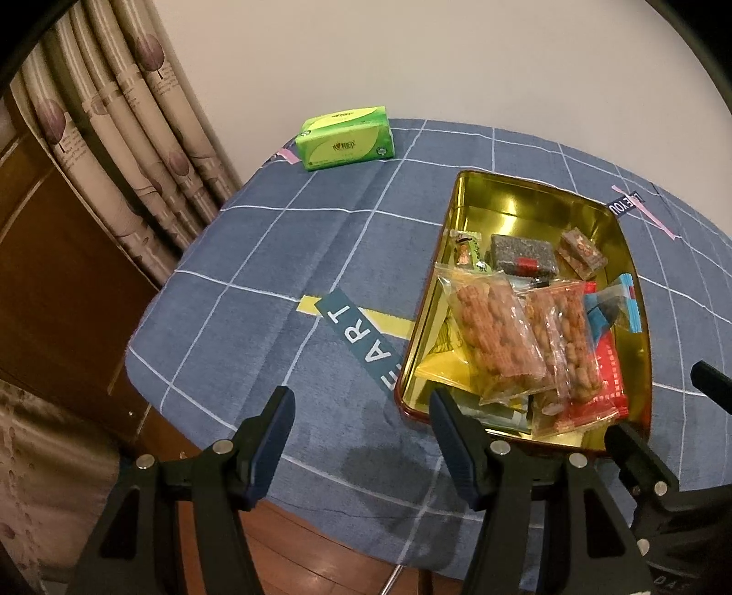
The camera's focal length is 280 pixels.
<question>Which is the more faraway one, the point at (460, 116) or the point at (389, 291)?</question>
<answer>the point at (460, 116)</answer>
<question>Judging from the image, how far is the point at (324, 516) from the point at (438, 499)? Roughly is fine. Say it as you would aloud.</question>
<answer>eight centimetres</answer>
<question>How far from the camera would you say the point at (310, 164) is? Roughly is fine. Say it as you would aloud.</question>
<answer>thirty-seven centimetres</answer>
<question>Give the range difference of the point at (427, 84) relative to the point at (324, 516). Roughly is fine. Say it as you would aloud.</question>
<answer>twenty-one centimetres</answer>
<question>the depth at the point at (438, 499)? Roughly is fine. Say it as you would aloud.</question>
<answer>fifteen centimetres</answer>
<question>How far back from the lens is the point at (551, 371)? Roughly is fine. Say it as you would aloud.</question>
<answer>fourteen centimetres</answer>
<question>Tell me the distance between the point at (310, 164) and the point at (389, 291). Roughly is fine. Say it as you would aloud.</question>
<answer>twenty-six centimetres</answer>
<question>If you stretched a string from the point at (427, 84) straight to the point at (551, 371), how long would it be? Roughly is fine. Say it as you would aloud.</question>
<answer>fifty centimetres</answer>
